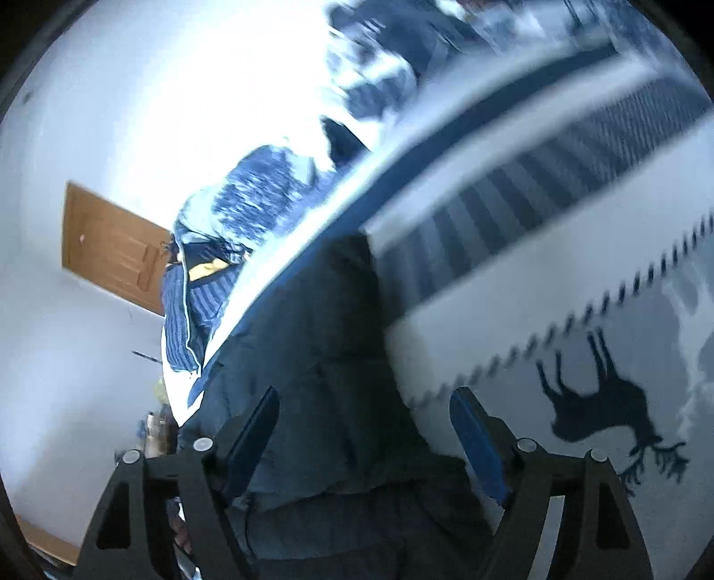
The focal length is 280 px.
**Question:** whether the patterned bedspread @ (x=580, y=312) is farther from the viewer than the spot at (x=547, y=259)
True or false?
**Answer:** False

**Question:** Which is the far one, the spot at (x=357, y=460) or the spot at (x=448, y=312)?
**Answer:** The spot at (x=448, y=312)

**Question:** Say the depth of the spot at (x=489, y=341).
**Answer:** Around 16.3 cm

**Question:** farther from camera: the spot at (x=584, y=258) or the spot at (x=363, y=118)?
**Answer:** The spot at (x=363, y=118)

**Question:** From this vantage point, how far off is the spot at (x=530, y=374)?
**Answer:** Around 13.4 cm

